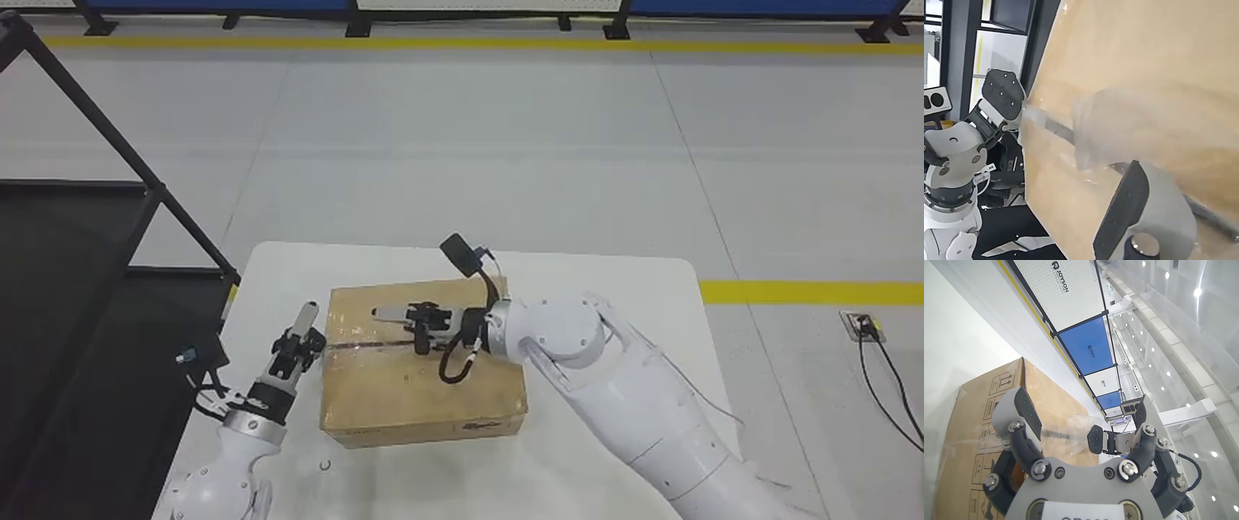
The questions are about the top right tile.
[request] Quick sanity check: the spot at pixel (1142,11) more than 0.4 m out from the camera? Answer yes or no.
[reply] No.
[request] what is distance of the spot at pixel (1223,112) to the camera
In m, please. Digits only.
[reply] 0.138
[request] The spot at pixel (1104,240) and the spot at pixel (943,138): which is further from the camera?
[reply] spot at pixel (943,138)
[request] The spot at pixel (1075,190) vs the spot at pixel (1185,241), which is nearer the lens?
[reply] spot at pixel (1185,241)
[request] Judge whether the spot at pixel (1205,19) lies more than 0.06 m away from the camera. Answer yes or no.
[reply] Yes.
